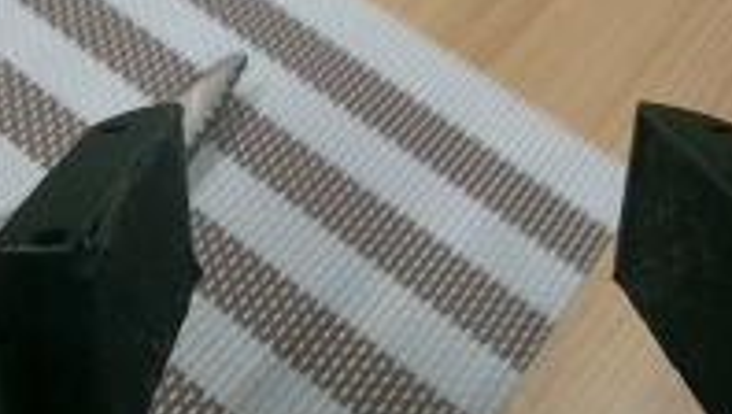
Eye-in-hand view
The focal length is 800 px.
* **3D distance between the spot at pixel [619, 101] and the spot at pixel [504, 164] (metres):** 0.03
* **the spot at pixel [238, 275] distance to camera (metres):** 0.13
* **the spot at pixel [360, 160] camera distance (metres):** 0.14
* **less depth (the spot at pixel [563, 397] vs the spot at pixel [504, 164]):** spot at pixel [563, 397]
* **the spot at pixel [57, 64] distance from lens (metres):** 0.14
